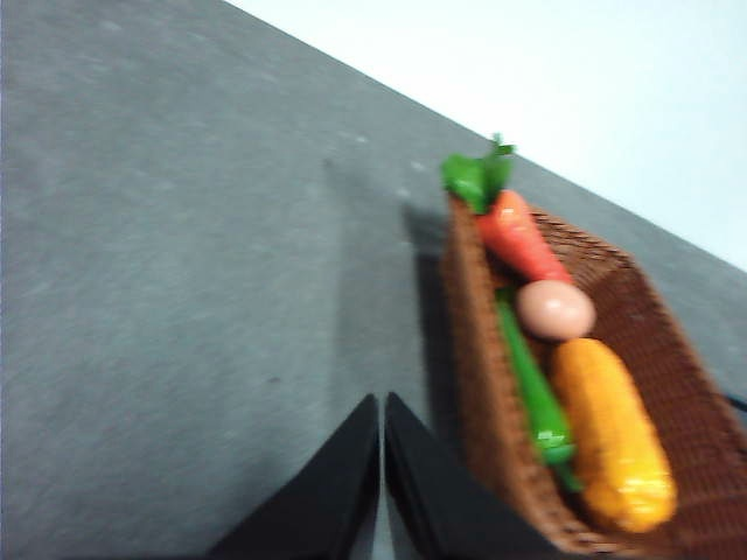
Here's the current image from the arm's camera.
If rows were numbered upward starting from the bottom edge, which of the corn or the egg at (x=556, y=309) would be in a lower-numbered row? -> The corn.
The corn would end up on which side, left or right, if the picture were turned through 360°? -> Right.
